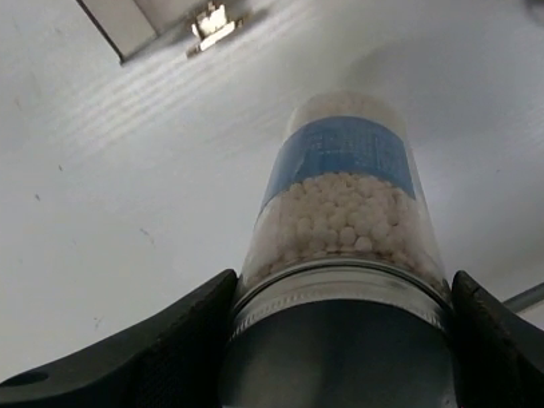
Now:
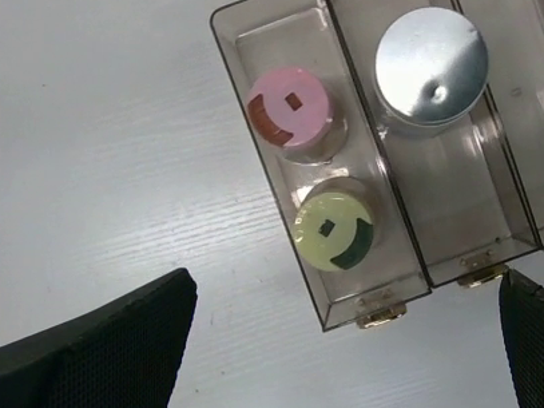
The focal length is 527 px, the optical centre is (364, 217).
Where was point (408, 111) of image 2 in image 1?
out of view
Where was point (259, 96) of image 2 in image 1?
out of view
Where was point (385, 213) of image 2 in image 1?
out of view
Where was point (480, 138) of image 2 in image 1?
out of view
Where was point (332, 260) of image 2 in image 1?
out of view
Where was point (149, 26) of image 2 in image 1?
out of view
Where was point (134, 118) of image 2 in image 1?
out of view
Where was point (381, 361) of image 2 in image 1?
[258, 110]
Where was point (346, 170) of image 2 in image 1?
out of view
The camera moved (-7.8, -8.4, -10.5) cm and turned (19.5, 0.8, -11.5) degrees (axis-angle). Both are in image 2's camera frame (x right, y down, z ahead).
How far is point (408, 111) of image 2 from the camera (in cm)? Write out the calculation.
In image 1: out of view, so can't triangulate
Depth ≈ 25.9 cm
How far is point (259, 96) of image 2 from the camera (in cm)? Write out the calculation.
In image 1: out of view, so can't triangulate
Depth ≈ 29.9 cm
